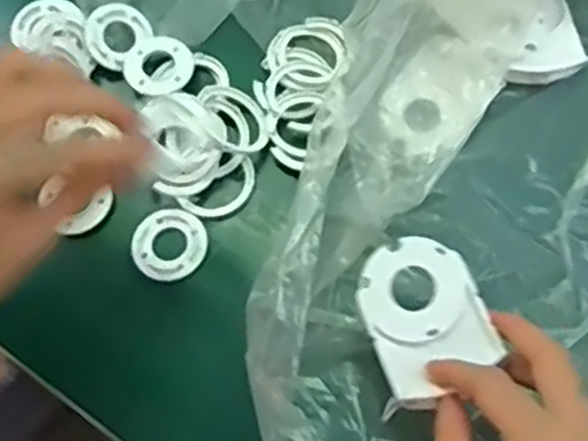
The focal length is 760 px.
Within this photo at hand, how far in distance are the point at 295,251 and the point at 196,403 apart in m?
0.113

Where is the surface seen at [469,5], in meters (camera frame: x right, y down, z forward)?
(0.110, -0.135, 0.468)

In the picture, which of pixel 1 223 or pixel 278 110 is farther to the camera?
pixel 278 110

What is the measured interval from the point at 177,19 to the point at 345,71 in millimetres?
127

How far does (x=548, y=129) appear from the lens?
1.573 ft

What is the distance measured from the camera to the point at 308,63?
1.636 ft

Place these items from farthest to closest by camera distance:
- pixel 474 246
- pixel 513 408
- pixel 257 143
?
pixel 257 143, pixel 474 246, pixel 513 408

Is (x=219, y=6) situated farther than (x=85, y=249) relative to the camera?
Yes

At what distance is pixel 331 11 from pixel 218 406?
27.0cm

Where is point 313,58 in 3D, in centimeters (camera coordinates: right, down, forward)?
(1.3, -10.7, 50.0)

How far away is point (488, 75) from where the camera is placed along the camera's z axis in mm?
454

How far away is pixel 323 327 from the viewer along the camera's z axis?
42.6 centimetres

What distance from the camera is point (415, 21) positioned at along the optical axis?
0.460 metres

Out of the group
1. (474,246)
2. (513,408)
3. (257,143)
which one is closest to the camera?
(513,408)

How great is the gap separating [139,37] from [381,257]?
0.232 m

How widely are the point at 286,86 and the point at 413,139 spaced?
0.090 meters

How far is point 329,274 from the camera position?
43.9 centimetres

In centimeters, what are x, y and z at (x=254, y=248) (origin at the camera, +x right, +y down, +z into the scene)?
(-2.4, 1.7, 47.6)

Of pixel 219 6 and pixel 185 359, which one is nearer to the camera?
pixel 185 359

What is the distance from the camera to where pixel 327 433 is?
1.387ft

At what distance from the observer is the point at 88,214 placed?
1.534ft

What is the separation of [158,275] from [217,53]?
158 millimetres

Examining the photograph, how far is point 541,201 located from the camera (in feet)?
1.515
